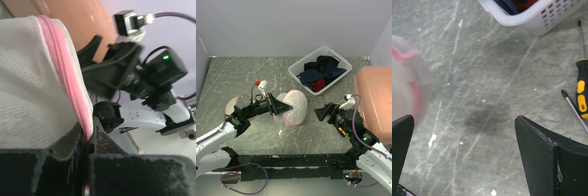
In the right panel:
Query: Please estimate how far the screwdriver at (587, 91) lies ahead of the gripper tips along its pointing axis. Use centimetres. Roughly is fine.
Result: Approx. 7 cm.
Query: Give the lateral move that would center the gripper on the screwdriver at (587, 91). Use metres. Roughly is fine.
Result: 0.16 m to the right.
